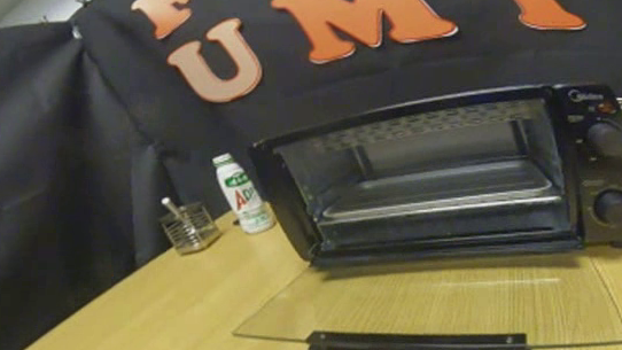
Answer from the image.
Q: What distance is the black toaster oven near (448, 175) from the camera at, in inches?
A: approximately 19 in
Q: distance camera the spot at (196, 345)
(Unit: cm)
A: approximately 36 cm
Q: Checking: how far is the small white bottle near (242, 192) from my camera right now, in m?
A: approximately 0.74 m
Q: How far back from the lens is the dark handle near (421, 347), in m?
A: approximately 0.19 m
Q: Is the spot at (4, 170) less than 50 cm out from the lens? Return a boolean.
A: false
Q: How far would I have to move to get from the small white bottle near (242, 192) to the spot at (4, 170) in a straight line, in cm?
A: approximately 76 cm
